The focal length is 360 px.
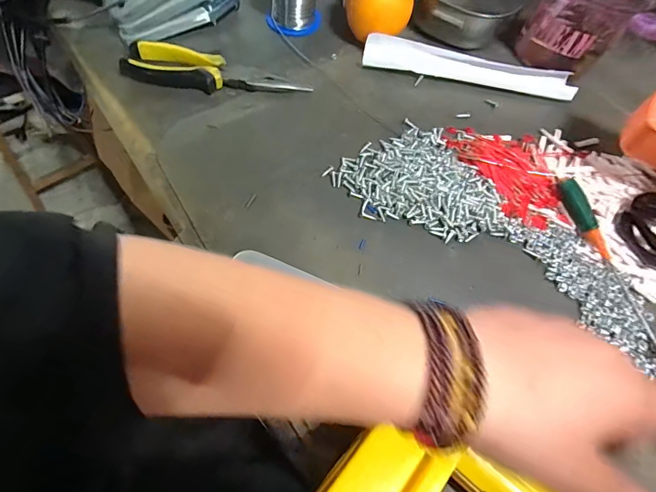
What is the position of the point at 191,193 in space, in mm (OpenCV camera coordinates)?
(-123, -46, 314)

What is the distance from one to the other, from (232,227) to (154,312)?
0.543ft

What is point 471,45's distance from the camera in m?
0.44

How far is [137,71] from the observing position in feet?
1.18

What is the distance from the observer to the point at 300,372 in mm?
144

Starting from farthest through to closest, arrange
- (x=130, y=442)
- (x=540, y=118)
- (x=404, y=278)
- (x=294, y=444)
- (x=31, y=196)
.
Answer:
(x=31, y=196), (x=540, y=118), (x=404, y=278), (x=294, y=444), (x=130, y=442)

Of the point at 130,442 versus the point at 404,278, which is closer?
the point at 130,442

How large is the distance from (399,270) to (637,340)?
183 millimetres

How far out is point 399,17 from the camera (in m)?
0.40

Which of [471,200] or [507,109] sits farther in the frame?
[507,109]

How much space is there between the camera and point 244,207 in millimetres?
312

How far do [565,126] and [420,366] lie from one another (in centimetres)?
36.7

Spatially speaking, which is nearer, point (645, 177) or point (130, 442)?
point (130, 442)

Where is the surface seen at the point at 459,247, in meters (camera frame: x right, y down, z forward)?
(0.109, 0.002, 0.318)

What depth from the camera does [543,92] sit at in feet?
1.34

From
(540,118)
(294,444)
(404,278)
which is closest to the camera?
(294,444)

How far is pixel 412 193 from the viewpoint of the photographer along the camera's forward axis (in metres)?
0.33

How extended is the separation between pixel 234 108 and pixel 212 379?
29.5 centimetres

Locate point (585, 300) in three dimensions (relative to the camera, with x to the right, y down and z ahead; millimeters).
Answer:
(202, 43, 310)

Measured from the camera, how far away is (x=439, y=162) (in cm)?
34.5

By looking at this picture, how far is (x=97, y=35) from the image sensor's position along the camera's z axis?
0.38 m

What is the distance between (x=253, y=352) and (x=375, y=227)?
0.645 ft

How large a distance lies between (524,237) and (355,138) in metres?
0.17
